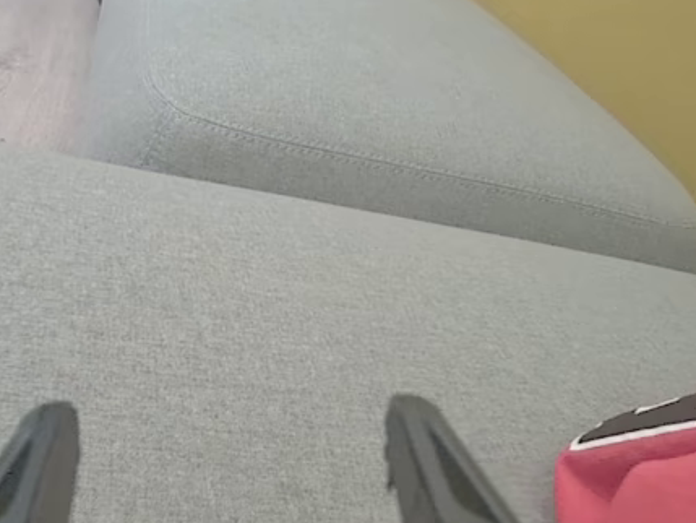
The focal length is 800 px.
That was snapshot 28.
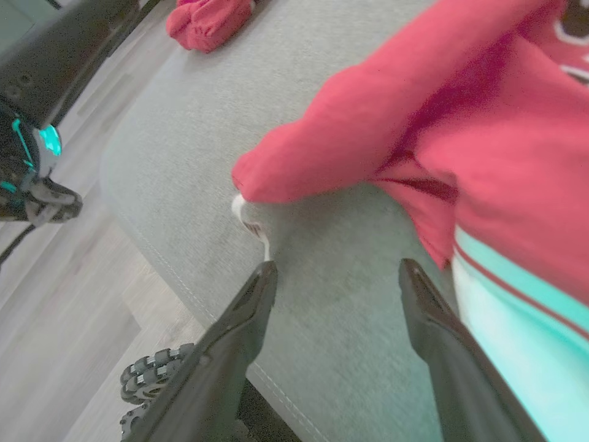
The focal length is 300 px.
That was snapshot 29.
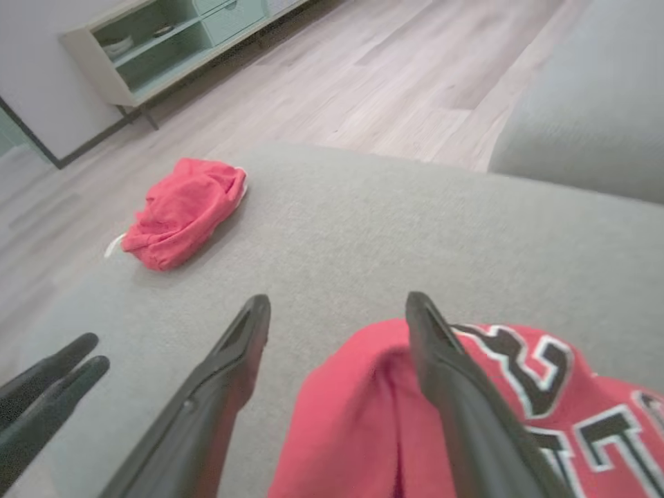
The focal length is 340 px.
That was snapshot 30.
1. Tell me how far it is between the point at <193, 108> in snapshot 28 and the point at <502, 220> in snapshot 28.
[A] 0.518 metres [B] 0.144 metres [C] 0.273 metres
[C]
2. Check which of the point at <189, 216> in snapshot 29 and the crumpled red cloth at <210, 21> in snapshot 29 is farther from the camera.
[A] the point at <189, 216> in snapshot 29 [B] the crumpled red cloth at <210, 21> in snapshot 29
[B]
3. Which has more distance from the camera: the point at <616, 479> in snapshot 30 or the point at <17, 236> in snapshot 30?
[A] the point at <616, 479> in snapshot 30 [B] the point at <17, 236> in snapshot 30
[B]
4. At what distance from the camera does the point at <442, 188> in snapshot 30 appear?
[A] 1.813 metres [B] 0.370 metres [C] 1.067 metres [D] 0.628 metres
[B]
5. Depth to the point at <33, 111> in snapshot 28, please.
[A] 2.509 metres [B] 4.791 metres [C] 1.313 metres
[C]
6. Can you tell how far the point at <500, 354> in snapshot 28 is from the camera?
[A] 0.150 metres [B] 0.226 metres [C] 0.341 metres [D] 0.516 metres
[C]
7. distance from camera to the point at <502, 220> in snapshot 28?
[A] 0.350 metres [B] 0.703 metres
[B]
